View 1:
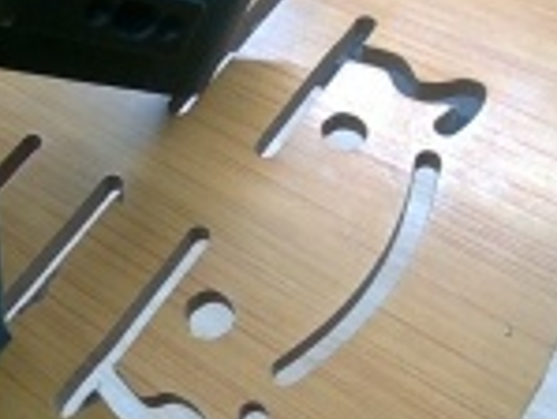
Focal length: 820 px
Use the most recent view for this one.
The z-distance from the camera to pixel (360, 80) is 0.102 meters.
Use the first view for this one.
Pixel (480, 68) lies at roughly 0.098 meters from the camera.
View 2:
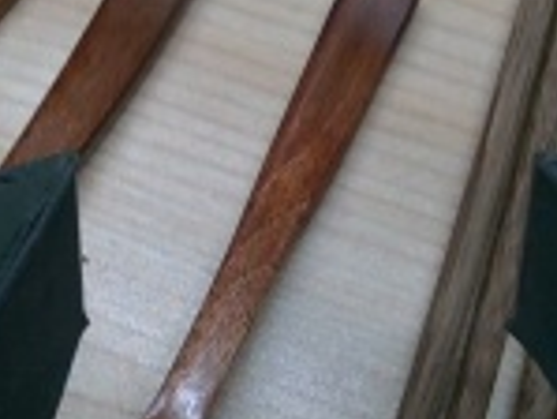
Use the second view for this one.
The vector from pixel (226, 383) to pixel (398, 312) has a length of 0.032 meters.
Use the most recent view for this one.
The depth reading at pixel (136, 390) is 0.136 meters.
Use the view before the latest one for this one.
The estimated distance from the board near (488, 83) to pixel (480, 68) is 0.002 meters.
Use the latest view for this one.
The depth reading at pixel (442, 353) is 0.137 meters.
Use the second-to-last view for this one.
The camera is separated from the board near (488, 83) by 0.097 meters.
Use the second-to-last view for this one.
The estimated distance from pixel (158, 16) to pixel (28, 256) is 0.033 meters.
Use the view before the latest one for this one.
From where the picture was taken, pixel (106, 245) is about 0.096 meters away.
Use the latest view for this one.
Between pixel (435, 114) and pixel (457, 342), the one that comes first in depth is pixel (457, 342).
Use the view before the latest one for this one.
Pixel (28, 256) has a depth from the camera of 0.097 meters.
